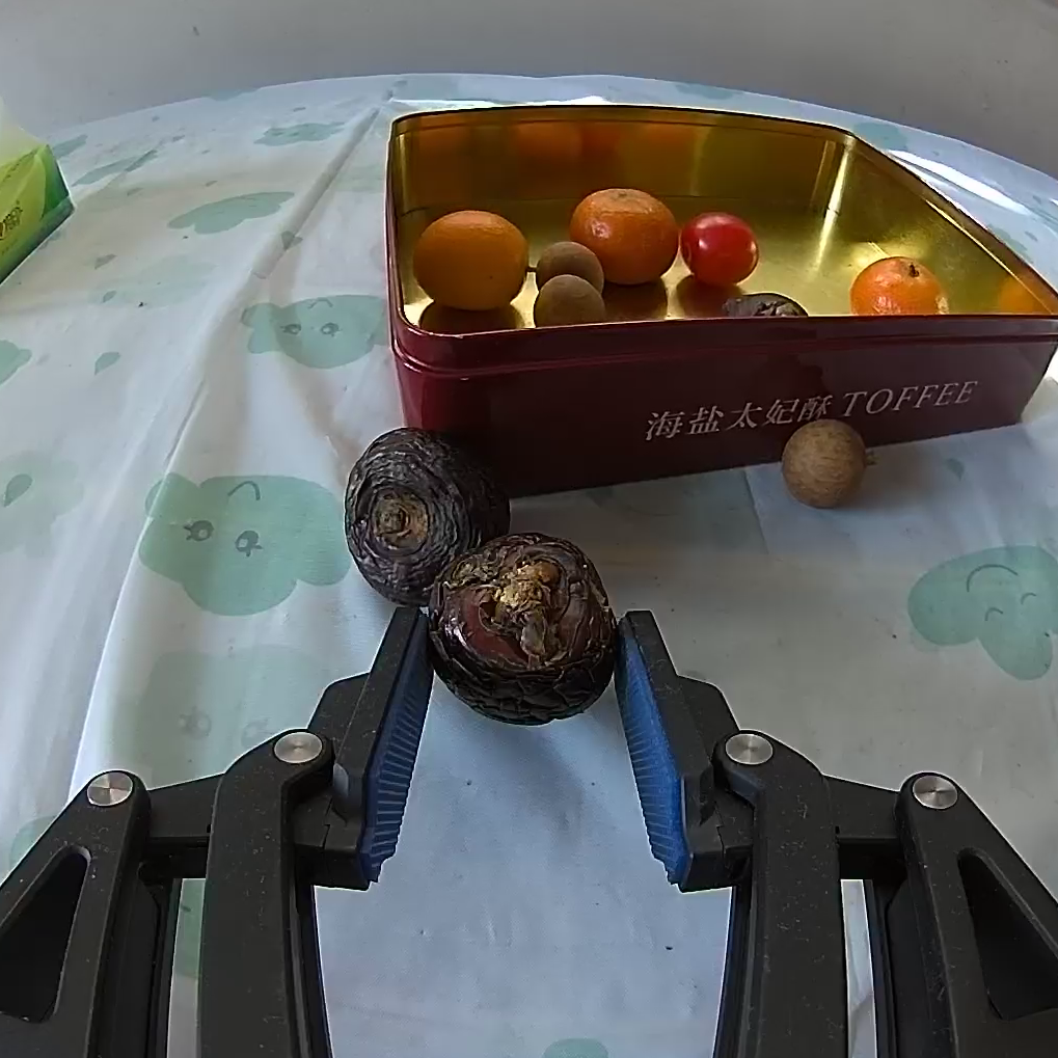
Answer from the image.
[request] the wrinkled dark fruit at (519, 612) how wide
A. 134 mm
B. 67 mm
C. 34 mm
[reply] C
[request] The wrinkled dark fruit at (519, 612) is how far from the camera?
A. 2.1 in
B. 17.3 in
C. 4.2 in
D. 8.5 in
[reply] C
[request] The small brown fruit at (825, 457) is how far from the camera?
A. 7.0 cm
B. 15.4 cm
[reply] B
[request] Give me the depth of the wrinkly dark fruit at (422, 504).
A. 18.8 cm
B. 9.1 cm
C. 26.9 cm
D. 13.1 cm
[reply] D
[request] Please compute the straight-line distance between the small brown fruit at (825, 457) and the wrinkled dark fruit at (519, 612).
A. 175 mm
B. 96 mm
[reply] B
